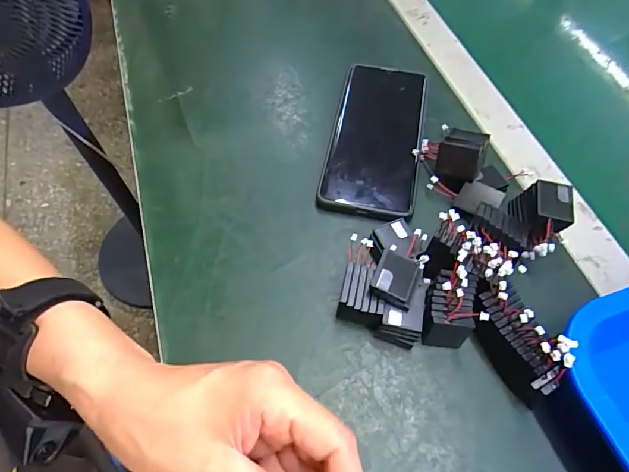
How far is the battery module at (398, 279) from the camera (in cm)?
27.7
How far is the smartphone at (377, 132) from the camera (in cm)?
37.1
